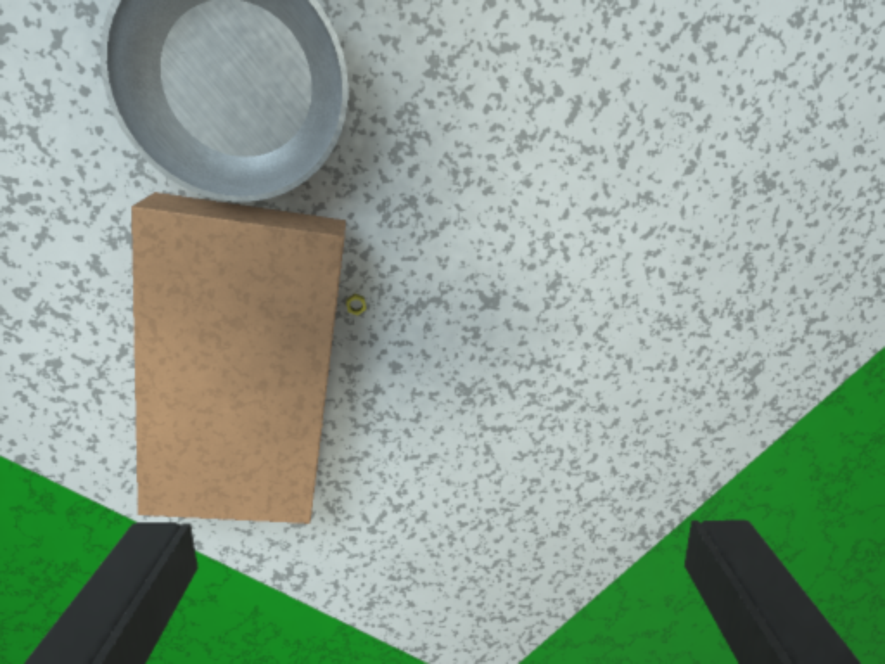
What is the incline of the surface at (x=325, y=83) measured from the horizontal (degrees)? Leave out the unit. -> 43
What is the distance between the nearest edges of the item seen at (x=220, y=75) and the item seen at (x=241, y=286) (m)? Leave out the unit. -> 0.007
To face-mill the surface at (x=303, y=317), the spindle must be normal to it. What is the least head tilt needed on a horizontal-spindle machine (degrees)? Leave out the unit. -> 90
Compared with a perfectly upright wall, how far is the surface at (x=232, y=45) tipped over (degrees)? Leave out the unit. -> 90
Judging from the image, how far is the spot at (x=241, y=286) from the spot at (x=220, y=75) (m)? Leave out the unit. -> 0.092
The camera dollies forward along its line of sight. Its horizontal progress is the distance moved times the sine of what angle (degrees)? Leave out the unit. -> 25
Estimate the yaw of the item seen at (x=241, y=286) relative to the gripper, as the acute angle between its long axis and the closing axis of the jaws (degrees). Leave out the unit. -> 80
